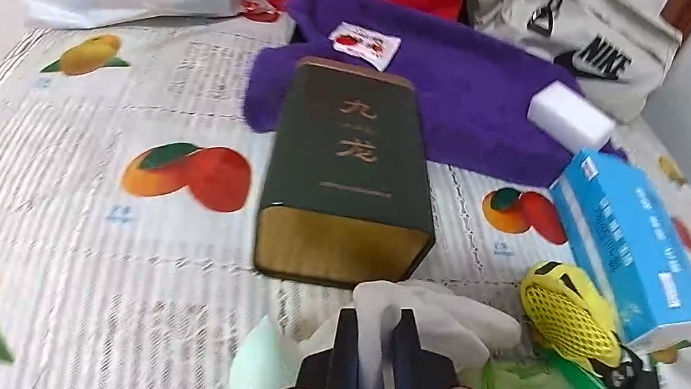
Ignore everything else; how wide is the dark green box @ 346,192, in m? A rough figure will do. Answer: 0.07 m.
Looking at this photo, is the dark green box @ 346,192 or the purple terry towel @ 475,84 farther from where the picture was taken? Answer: The purple terry towel.
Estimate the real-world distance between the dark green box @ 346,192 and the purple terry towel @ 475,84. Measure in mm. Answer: 289 mm.
